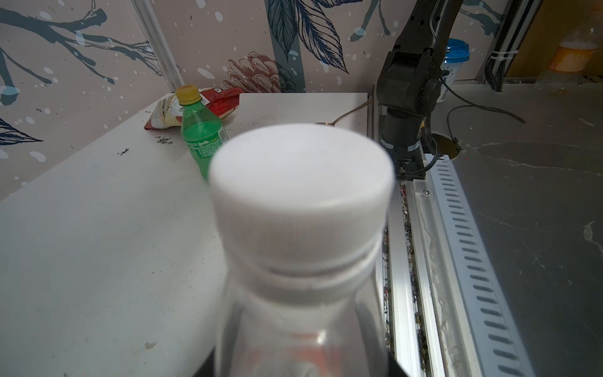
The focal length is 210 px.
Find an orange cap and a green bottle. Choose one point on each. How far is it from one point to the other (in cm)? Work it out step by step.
Orange cap: at (187, 94), depth ≈ 29.9 cm
Green bottle: at (200, 133), depth ≈ 32.1 cm
Offset across the image ≈ 4.8 cm
Depth offset = 32.1 − 29.9 = 2.2 cm
Straight-line distance = √(offset across the image² + depth offset²) = √(4.8² + 2.2²) = 5.3 cm
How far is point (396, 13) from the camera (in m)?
0.530
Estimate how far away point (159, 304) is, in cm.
25.4
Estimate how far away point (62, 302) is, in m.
0.268
